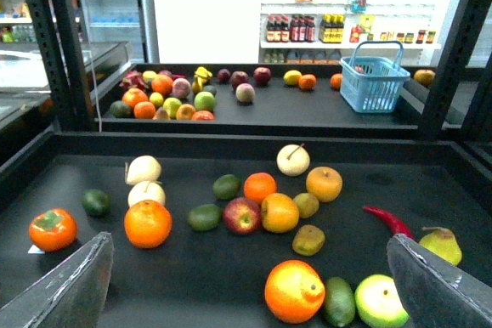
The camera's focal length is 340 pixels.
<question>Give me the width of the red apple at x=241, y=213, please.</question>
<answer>Roughly 8.0cm.</answer>
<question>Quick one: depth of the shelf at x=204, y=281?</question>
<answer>Approximately 63.3cm.</answer>
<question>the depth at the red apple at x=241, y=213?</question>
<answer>The red apple at x=241, y=213 sits about 71.7cm away.</answer>
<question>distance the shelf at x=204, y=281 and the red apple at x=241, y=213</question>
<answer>Around 16.2cm, point to point.</answer>
